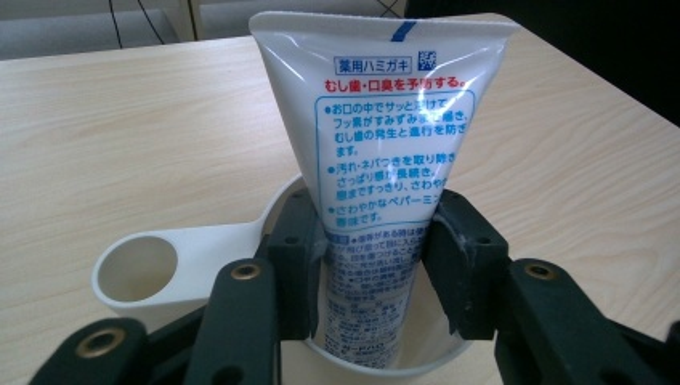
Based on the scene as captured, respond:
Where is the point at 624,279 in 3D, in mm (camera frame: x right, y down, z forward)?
(192, 59, 233)

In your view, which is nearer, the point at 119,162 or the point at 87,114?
the point at 119,162

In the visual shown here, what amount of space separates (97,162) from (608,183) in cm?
39.9

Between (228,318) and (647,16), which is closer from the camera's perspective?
(228,318)

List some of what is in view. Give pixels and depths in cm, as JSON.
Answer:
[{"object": "white cup", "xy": [137, 267], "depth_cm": 10.3}, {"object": "white toothpaste tube", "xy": [385, 121], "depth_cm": 7.8}]

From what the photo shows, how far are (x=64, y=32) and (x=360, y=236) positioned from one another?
1469mm

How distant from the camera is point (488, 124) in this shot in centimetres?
32.6

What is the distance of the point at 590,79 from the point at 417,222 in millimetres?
452

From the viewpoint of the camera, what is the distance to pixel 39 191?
0.707ft

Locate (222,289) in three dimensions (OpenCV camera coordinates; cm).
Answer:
(-2.2, 1.8, 6.5)

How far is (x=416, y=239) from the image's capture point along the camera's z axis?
0.090m

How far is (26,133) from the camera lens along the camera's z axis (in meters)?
0.243

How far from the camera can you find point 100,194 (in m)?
0.220

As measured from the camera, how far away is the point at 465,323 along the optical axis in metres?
0.078

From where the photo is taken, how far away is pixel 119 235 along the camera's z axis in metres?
0.205

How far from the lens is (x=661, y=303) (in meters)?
0.225

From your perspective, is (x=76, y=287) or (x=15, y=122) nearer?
(x=76, y=287)

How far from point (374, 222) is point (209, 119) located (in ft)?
0.765
